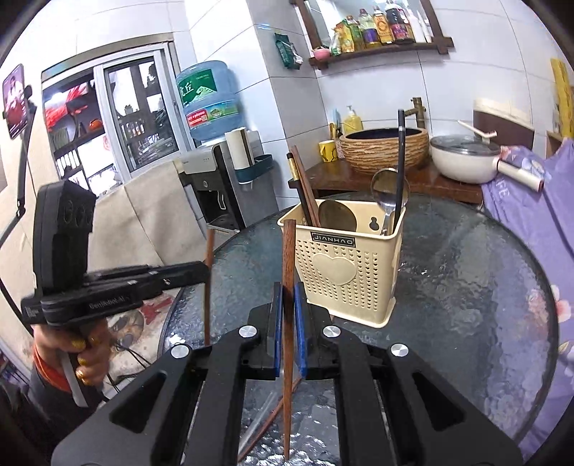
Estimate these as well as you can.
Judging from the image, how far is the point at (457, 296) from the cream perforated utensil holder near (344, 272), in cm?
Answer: Just about 20.5cm.
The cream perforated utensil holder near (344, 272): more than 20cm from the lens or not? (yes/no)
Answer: Yes
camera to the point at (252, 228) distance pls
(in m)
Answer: Approximately 0.642m.
